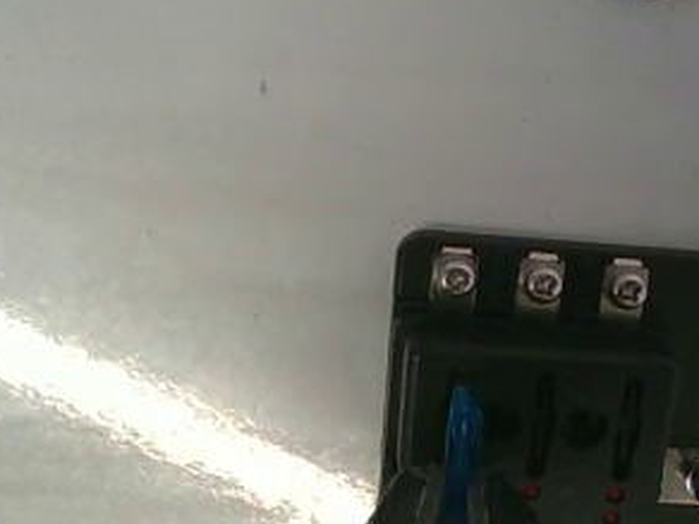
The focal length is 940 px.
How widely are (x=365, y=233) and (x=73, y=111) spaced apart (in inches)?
2.02

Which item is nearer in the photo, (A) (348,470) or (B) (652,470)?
(B) (652,470)

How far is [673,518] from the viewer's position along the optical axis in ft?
0.57

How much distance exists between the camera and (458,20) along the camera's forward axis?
159mm

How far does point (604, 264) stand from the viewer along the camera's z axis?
163 mm

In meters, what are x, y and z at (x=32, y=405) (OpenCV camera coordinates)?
(-0.056, 0.026, 0.175)

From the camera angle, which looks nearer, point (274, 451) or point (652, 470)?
point (652, 470)

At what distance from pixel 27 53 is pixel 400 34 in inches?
2.34

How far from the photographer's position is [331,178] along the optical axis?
0.542 feet

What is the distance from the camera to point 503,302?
16.3 centimetres

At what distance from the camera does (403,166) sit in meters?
0.17

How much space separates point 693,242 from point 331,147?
0.07 m

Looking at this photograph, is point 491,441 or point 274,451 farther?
point 274,451

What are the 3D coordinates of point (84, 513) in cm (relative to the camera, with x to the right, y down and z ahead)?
(-4.9, 4.7, 18.0)

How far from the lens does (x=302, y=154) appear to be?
0.540 feet

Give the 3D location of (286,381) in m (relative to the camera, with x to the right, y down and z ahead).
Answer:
(-0.011, 0.022, 0.173)

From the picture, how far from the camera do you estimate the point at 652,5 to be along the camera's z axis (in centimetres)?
15.8

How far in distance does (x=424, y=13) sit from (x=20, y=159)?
71 millimetres

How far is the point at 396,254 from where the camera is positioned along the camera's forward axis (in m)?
0.17

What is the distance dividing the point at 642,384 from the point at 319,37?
3.08 inches
